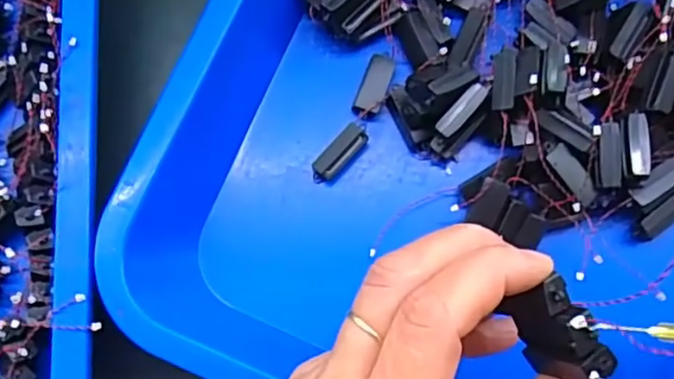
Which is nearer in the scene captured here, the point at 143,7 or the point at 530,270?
the point at 530,270

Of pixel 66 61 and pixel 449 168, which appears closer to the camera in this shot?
pixel 66 61

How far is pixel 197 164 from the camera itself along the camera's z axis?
27.8 cm

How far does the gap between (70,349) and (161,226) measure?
58 millimetres

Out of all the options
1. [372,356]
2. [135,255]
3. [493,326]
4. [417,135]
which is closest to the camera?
[372,356]

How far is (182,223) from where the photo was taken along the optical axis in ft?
0.91

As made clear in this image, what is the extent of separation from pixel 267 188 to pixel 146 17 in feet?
0.35

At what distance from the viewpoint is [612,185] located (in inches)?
10.38

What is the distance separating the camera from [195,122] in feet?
0.88

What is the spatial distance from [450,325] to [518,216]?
0.11 meters

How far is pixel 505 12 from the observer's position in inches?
11.87

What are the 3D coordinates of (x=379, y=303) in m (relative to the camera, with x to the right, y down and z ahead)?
(0.012, 0.033, 0.185)

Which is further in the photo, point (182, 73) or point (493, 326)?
point (182, 73)

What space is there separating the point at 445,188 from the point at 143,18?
16.9 centimetres

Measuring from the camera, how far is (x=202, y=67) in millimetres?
265

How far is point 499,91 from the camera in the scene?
27.8cm

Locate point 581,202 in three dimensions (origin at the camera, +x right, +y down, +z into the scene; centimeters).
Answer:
(10.1, 0.5, 26.5)

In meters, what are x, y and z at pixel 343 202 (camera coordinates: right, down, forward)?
(0.003, 0.006, 0.297)

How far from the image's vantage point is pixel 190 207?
0.924 feet

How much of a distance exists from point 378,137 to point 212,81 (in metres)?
0.08

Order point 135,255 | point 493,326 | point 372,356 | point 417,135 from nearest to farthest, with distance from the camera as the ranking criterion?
point 372,356 → point 493,326 → point 135,255 → point 417,135

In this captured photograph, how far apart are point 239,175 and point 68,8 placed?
0.329 ft

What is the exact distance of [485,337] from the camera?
0.742ft
